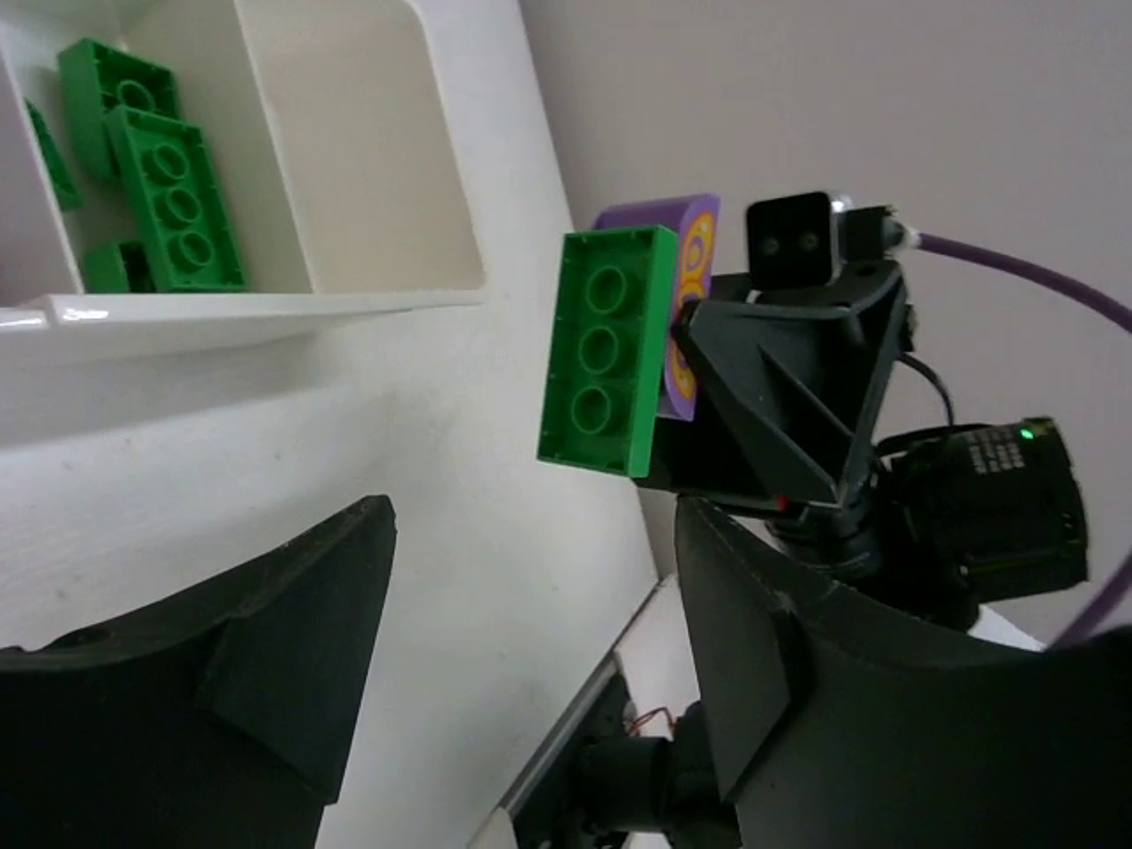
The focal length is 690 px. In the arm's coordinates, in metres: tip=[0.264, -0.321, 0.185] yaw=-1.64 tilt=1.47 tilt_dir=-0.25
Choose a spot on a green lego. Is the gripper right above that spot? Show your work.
Green lego: at (614, 278)
Where the gripper would land: (65, 603)
Error right in the image ≈ 0.007 m
Error up in the image ≈ 0.062 m
Image right, in the arm's axes = (cos(yaw), sin(yaw)) = (cos(-1.64), sin(-1.64)) = (-0.069, -0.998)
Image up, in the arm's axes = (-sin(yaw), cos(yaw)) = (0.998, -0.069)
Move = error right · image right + error up · image up = 0.007 · (-0.069, -0.998) + 0.062 · (0.998, -0.069) = (0.061, -0.011) m
New position = tip + move = (0.264, -0.321) + (0.061, -0.011) = (0.325, -0.332) m
Distance to move = √(0.061² + (-0.011)²) = 0.062 m
Lined up (within 0.02 m)? 0.062 ≥ 0.02, so no
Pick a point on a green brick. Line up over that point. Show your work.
Green brick: at (103, 78)
Where the gripper would land: (65, 603)
Error right in the image ≈ -0.059 m, ignoring height (the point only appears right of the landing spot because of the viewpoint)
Error up in the image ≈ 0.170 m
Image right, in the arm's axes = (cos(yaw), sin(yaw)) = (cos(-1.64), sin(-1.64)) = (-0.069, -0.998)
Image up, in the arm's axes = (-sin(yaw), cos(yaw)) = (0.998, -0.069)
Move = error right · image right + error up · image up = -0.059 · (-0.069, -0.998) + 0.170 · (0.998, -0.069) = (0.174, 0.047) m
New position = tip + move = (0.264, -0.321) + (0.174, 0.047) = (0.438, -0.274) m
Distance to move = √(0.174² + 0.047²) = 0.180 m
Lined up already (within 0.02 m)? 0.180 ≥ 0.02, so no
